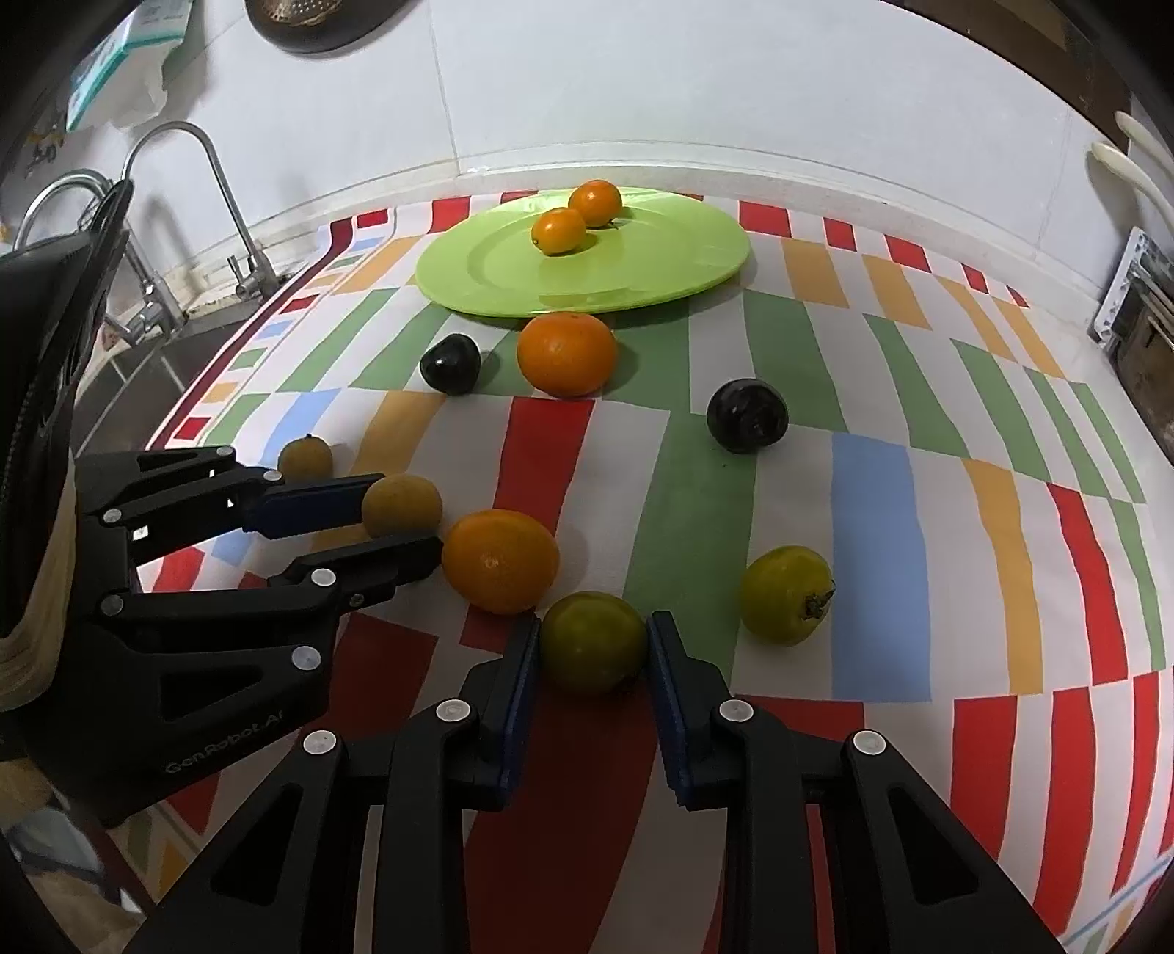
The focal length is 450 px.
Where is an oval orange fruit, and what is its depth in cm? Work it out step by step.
Pixel: (564, 349)
Endpoints: (516, 354), (616, 354)
Apparent span = 616 − 516 = 100 px
Actual span ≈ 4.1 cm
Depth = focal length × actual span ÷ apparent span = 450 × 4.1 ÷ 100 = 18.4 cm
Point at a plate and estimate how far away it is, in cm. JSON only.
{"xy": [670, 246], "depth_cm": 26.4}
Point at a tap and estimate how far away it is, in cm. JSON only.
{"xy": [263, 279], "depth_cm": 34.2}
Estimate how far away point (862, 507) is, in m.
0.149
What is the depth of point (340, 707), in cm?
12.1
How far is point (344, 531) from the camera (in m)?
0.160
